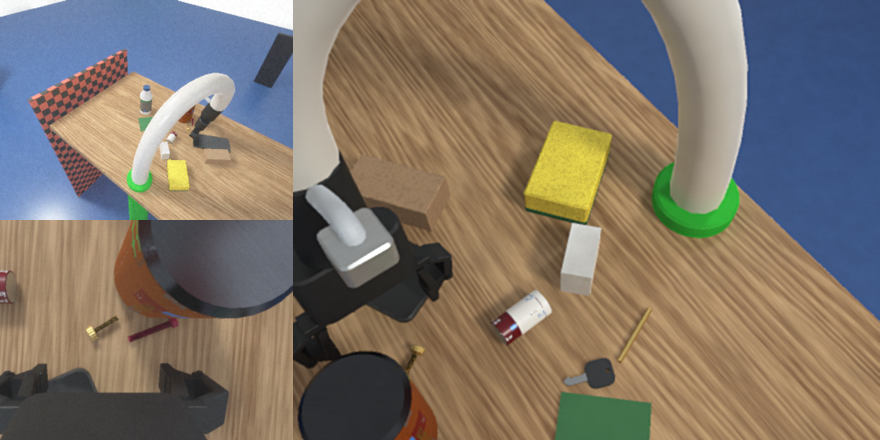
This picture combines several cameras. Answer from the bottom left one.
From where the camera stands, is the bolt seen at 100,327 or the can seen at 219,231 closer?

the can

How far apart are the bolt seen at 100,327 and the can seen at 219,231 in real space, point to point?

4.6 inches

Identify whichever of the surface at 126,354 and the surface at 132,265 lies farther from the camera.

the surface at 126,354

